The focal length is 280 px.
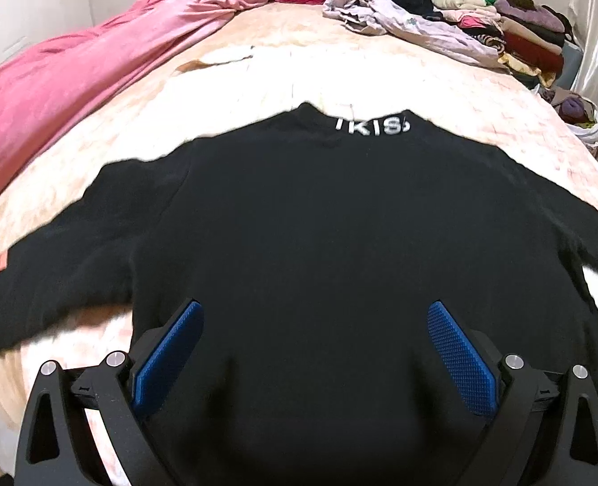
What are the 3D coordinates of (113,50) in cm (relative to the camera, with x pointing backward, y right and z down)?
(-38.6, -41.4, -40.6)

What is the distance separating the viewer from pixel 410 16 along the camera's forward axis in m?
0.70

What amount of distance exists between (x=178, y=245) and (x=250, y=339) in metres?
0.08

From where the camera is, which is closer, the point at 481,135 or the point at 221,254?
the point at 221,254

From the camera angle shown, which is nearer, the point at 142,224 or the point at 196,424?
the point at 196,424

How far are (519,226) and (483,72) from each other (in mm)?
648

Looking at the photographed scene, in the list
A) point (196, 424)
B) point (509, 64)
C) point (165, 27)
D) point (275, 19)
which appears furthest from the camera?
point (509, 64)

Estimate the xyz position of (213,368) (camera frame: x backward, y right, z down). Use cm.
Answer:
(-14.6, -5.1, 7.4)

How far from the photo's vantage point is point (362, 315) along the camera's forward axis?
0.17 meters

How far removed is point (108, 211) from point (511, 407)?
0.28m

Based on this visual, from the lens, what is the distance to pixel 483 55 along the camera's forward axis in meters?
0.56

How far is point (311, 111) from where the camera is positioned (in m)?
0.28

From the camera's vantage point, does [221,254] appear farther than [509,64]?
No

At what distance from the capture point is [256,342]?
6.18 inches

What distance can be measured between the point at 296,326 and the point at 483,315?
135 mm

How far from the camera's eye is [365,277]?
18.1 centimetres

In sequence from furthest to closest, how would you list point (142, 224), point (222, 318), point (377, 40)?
point (377, 40)
point (142, 224)
point (222, 318)

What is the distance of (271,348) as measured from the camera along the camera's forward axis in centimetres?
15.5

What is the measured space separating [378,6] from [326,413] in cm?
109.5

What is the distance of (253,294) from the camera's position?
172 millimetres

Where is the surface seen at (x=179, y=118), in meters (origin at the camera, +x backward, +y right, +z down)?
(-0.312, -0.159, -0.160)

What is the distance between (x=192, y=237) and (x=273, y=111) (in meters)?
0.21

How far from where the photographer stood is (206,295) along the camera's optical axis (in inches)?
6.69
